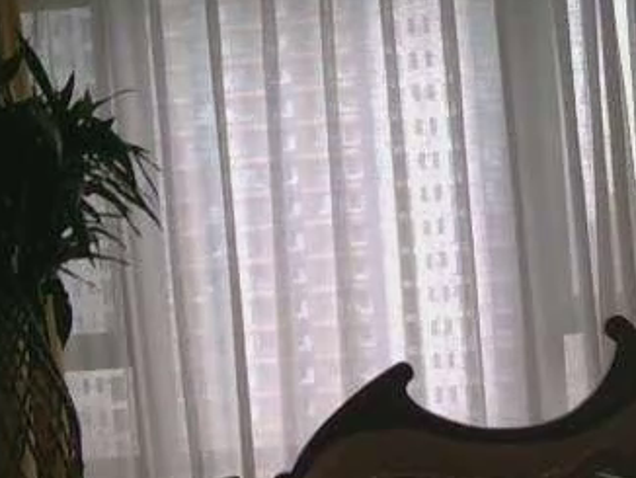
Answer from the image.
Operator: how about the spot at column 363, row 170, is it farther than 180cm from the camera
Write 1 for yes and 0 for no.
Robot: 1
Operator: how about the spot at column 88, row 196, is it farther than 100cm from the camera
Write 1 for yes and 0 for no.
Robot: 1
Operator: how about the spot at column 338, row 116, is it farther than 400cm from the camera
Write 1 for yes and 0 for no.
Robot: 0
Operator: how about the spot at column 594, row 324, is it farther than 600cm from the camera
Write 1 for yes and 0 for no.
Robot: 0
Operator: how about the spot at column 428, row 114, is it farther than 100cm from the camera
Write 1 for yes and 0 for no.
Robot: 1
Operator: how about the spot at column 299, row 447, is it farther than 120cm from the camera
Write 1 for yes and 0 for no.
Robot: 1
